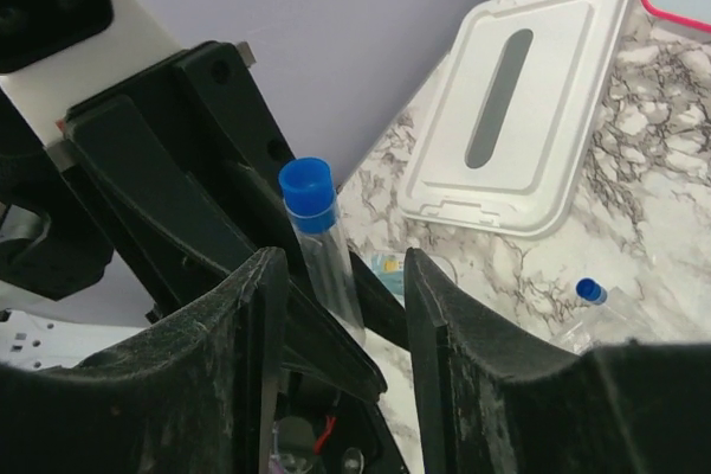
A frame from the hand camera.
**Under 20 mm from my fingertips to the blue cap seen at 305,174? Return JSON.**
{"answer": false}

